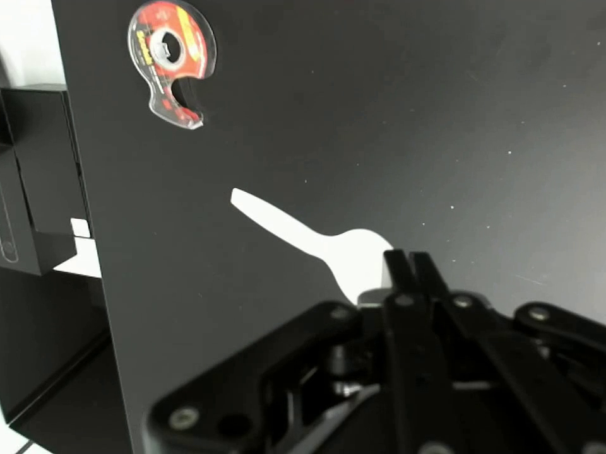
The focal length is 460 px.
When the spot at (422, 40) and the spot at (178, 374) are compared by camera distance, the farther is the spot at (178, 374).
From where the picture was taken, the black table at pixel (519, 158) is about 12.5 inches away.
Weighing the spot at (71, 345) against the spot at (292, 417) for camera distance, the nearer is the spot at (292, 417).
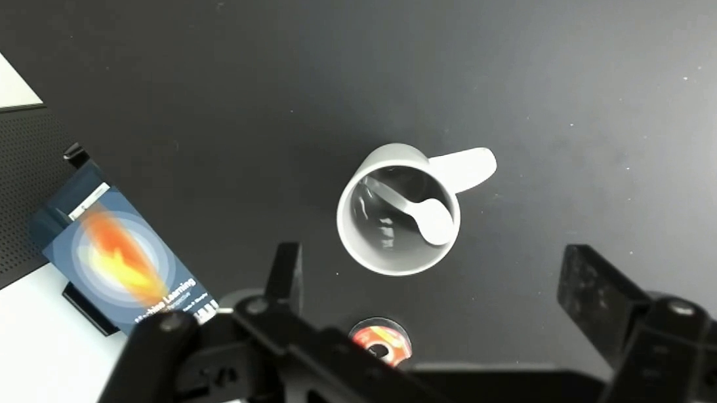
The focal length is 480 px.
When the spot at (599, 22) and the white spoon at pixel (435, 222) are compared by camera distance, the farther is the spot at (599, 22).
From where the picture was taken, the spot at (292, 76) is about 17.2 inches away.
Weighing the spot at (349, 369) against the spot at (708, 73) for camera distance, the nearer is the spot at (349, 369).
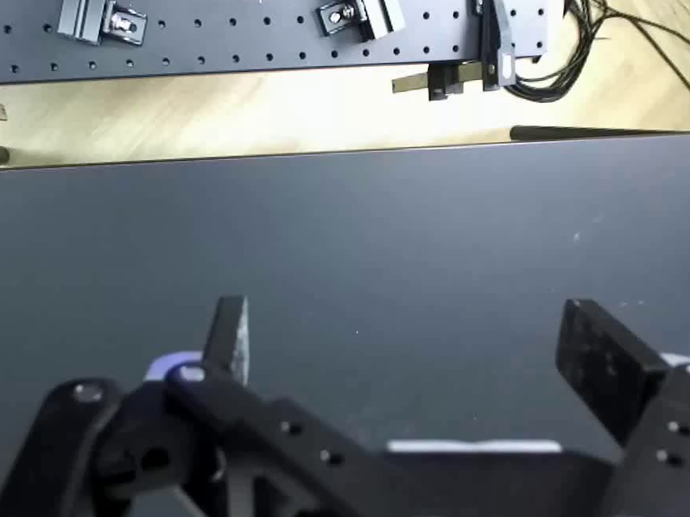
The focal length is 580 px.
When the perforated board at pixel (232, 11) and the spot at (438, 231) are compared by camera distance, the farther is the spot at (438, 231).
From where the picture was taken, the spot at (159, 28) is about 18.6 inches away.
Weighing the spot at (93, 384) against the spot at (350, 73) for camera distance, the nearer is the spot at (93, 384).
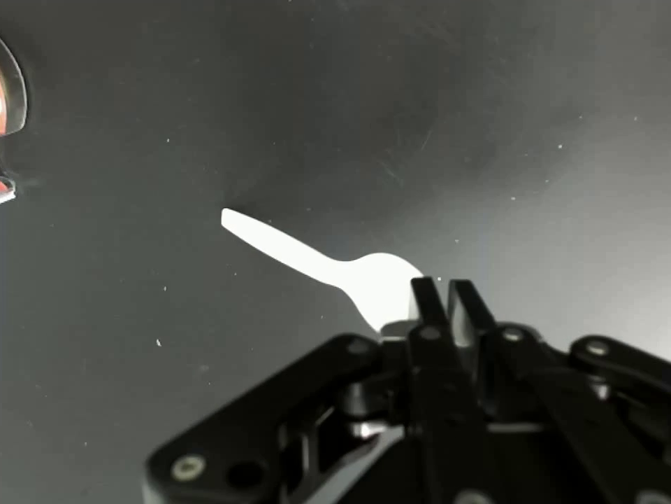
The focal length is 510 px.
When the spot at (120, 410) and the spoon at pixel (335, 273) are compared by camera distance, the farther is the spot at (120, 410).
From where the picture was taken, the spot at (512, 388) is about 4.3 inches away.
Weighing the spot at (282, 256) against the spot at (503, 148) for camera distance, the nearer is the spot at (503, 148).
